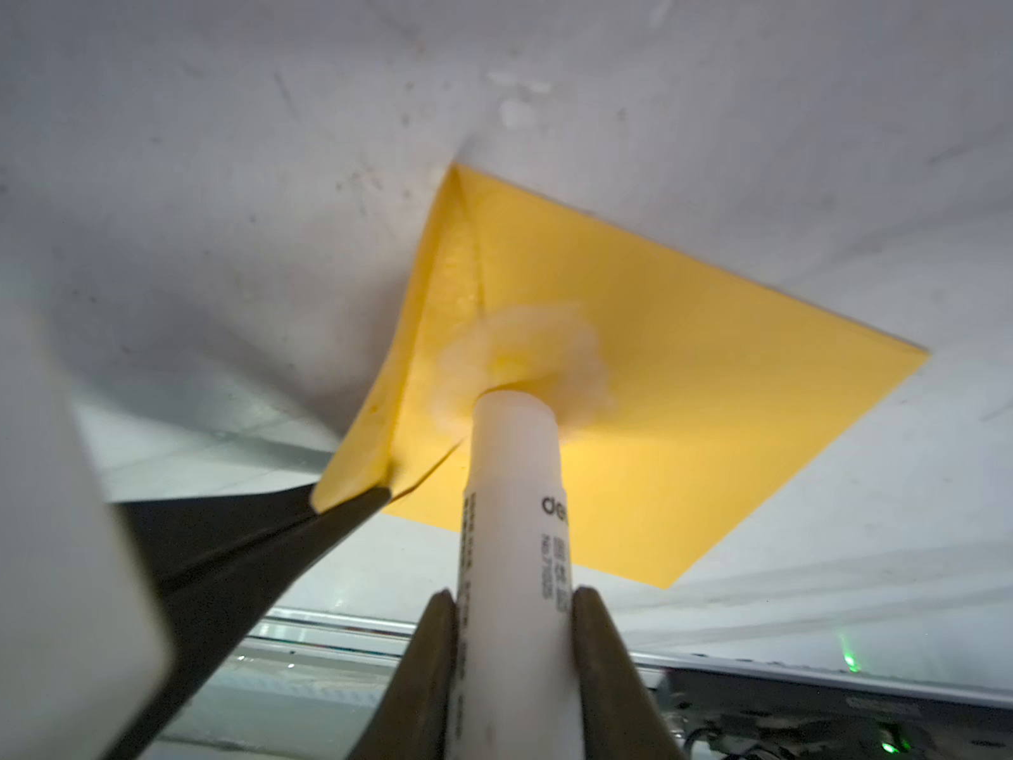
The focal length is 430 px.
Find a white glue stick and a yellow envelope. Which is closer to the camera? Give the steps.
White glue stick: at (515, 695), depth: about 7.0 cm
Yellow envelope: at (742, 375), depth: about 10.3 cm
Comparison: 7.0 < 10.3
Closer: white glue stick
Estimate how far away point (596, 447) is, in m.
0.12
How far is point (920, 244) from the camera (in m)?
0.08
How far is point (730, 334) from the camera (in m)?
0.10
